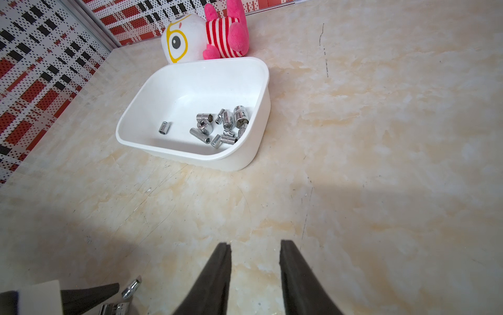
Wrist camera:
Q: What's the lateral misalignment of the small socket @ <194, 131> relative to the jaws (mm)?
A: 105 to the left
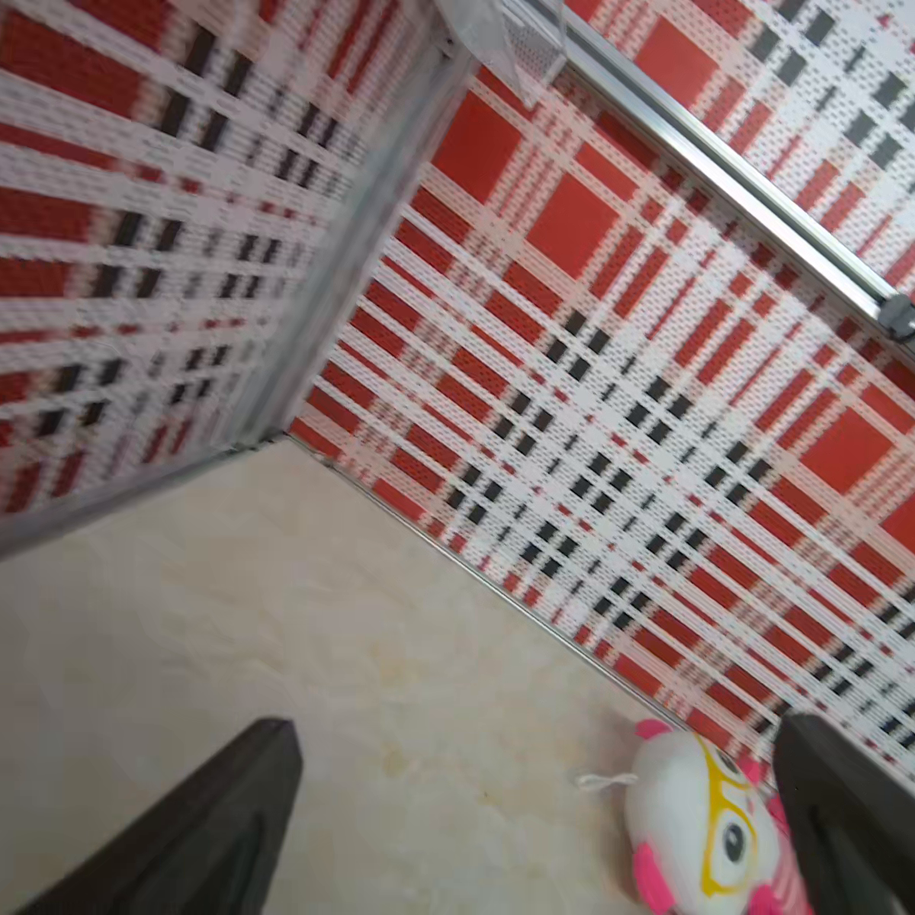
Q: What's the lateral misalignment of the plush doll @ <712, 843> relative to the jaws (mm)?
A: 127 to the right
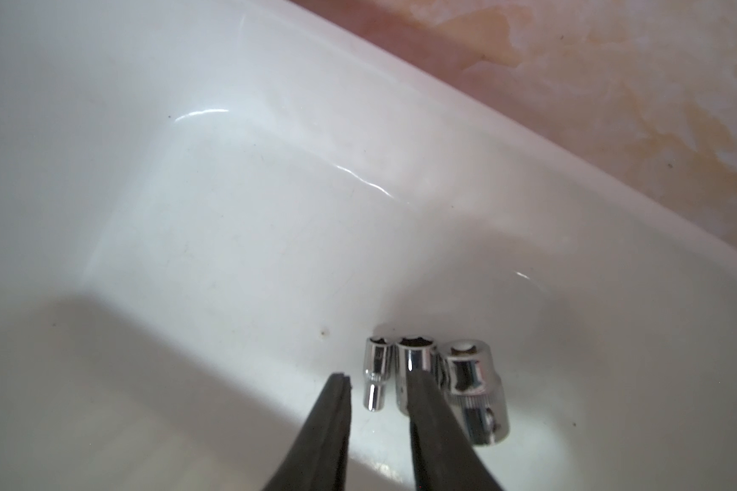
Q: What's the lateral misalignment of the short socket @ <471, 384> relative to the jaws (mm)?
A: 36 to the right
